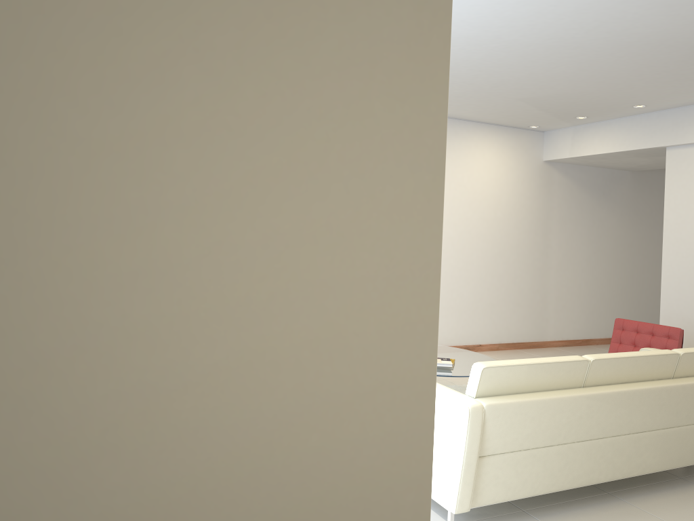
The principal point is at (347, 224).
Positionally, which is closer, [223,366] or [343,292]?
[223,366]

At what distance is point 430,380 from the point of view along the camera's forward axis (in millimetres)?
1080

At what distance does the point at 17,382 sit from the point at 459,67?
17.8ft

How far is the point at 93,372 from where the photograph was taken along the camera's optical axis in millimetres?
837

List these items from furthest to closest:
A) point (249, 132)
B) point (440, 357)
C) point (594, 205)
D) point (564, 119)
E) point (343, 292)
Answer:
point (594, 205)
point (564, 119)
point (440, 357)
point (343, 292)
point (249, 132)

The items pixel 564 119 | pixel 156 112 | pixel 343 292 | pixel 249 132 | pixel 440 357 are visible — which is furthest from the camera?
pixel 564 119

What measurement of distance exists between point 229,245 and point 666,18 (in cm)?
441

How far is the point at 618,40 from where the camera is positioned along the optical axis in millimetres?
4760

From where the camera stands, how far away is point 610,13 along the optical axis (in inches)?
166

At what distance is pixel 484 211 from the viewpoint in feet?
27.6

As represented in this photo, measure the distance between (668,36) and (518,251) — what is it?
4.45m

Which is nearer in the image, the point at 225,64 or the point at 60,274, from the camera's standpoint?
the point at 60,274

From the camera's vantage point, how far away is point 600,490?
12.6 feet

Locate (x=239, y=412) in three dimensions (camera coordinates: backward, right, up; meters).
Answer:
(-0.93, -0.17, -0.29)

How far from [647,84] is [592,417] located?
3.97m

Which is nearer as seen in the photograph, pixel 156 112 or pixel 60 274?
pixel 60 274

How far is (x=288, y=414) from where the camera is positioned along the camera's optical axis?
0.96m

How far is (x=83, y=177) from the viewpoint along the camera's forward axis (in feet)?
2.72

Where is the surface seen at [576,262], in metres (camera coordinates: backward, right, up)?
(-9.16, 3.50, -0.57)

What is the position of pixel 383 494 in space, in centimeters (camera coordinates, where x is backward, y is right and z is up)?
(-104, 6, -47)

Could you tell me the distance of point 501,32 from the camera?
15.4ft

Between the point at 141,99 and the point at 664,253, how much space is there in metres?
7.48

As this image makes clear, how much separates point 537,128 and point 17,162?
8.57 meters
